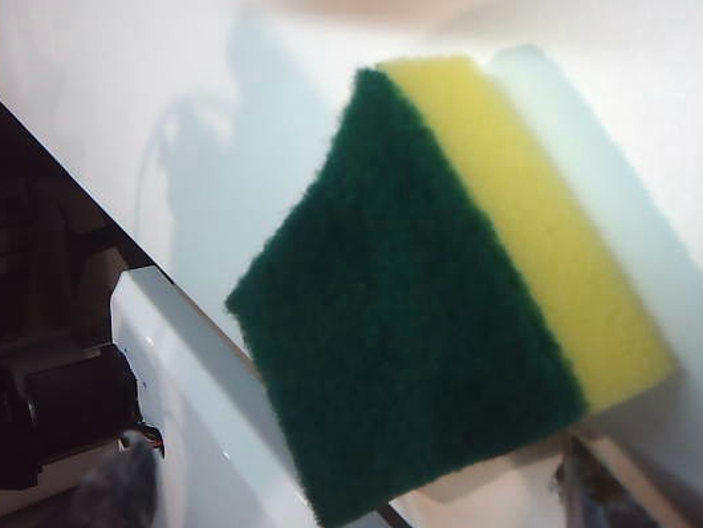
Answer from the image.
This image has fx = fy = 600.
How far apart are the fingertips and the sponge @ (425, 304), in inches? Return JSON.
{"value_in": 1}
